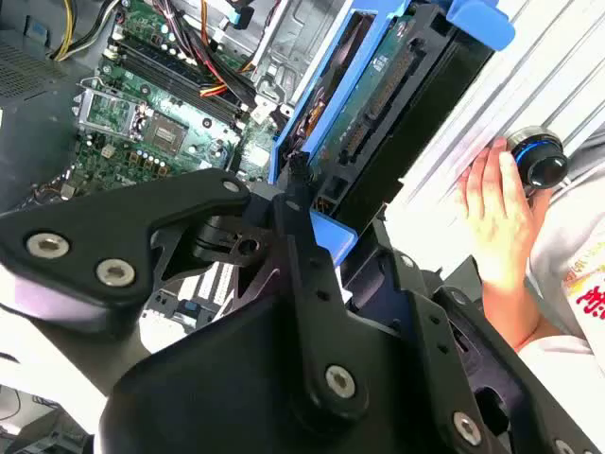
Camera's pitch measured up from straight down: 33°
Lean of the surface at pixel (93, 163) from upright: 88°
